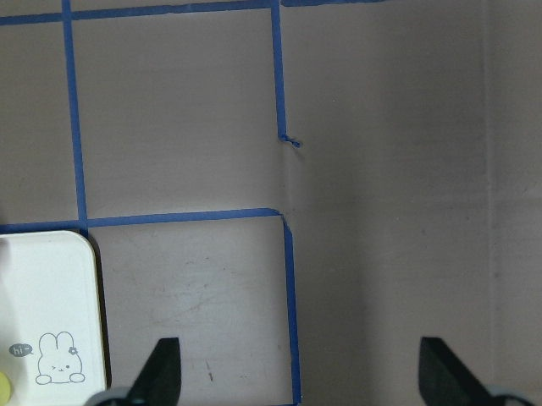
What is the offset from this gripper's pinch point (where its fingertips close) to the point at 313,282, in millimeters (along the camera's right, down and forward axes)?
(35, 36, 304)

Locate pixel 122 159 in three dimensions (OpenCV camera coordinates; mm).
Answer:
(-177, -50, 456)

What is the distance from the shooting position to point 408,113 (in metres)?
0.456

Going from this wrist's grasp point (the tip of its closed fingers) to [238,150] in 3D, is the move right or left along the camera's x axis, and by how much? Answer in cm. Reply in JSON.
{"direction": "left", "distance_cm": 5.4}

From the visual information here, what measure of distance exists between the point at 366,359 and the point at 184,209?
282 mm

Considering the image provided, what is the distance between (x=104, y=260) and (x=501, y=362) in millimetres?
492

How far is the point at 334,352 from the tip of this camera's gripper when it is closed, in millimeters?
337

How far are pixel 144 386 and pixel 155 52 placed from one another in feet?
1.374

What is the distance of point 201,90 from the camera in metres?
0.452

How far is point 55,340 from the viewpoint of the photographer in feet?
1.523

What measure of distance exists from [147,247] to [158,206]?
50mm

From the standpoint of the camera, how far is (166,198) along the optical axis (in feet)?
1.504

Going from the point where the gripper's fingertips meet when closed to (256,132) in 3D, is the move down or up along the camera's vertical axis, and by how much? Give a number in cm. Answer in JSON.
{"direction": "up", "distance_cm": 14.0}

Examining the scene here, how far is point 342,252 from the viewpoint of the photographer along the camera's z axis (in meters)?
0.463

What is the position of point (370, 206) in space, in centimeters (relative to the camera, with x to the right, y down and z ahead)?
(11.3, 0.5, 46.1)

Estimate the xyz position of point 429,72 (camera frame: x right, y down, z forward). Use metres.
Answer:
(0.180, -0.151, 0.454)

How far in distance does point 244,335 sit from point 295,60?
1.079ft

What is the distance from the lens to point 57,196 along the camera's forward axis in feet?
1.500

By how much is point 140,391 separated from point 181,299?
367 millimetres

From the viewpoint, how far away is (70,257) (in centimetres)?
45.9

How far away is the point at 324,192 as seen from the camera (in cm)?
46.0

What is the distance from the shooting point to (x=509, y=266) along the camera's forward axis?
1.530 ft
